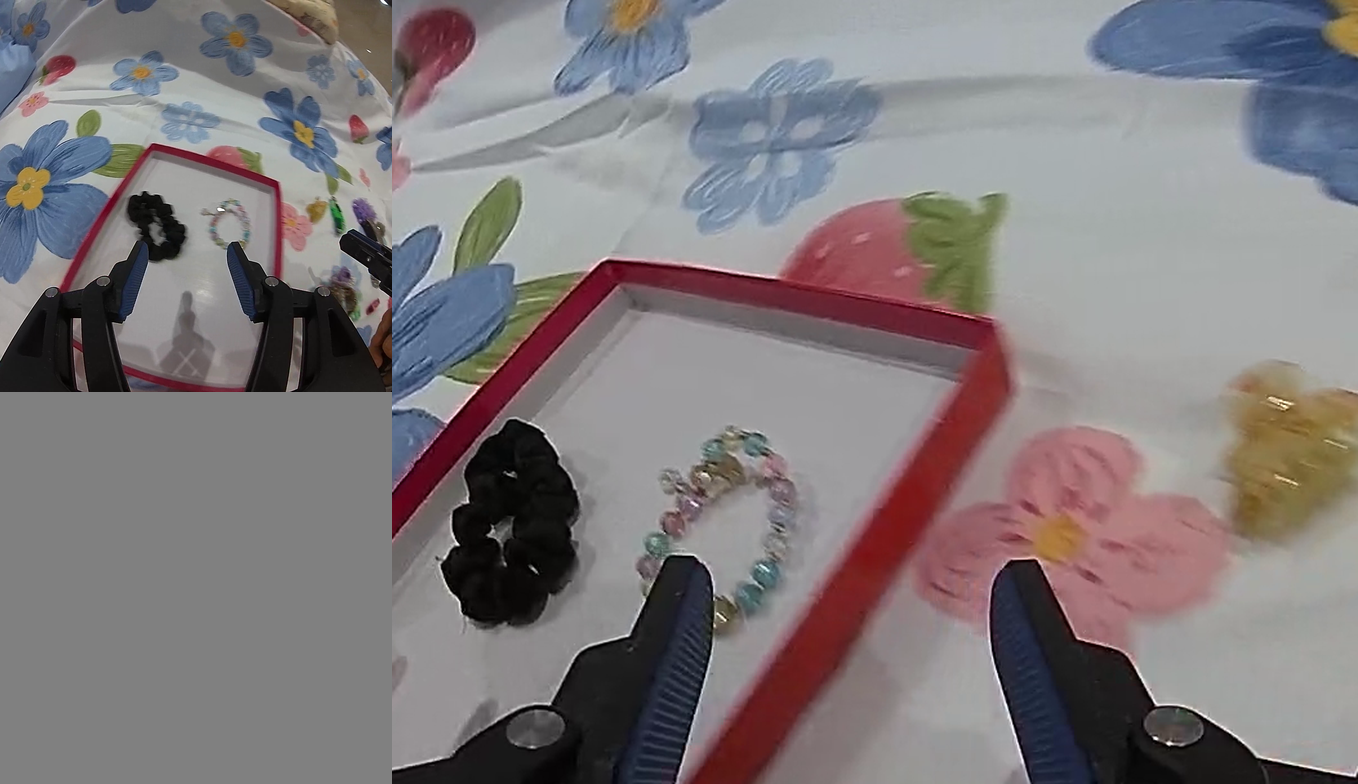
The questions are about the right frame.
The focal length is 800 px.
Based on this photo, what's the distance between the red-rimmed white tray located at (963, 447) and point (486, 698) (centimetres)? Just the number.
18.3

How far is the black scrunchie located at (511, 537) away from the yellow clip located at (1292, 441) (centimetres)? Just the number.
25.1

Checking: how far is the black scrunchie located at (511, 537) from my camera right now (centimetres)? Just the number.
26.1

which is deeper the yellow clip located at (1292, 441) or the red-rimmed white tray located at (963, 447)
red-rimmed white tray

